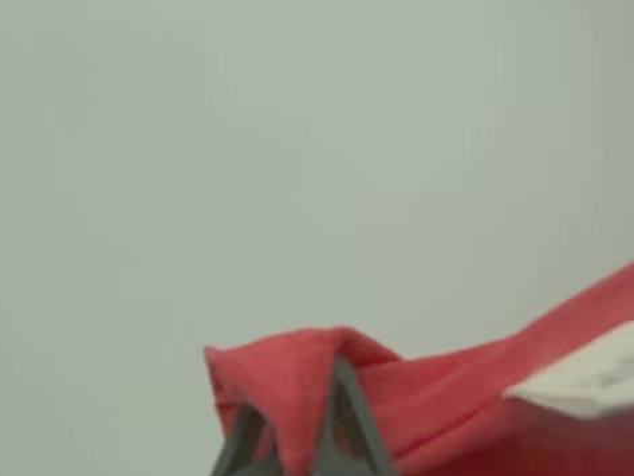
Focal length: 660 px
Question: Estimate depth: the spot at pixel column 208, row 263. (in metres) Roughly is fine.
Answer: About 0.52 metres.

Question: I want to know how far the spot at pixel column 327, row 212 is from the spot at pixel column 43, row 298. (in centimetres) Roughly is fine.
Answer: ~24 centimetres

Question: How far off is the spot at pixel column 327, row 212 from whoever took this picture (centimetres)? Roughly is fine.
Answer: Roughly 57 centimetres.

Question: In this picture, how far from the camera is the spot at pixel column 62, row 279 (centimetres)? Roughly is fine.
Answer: Somewhere near 49 centimetres.

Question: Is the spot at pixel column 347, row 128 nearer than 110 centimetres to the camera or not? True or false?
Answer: true

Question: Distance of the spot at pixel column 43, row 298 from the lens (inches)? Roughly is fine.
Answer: Approximately 19 inches.

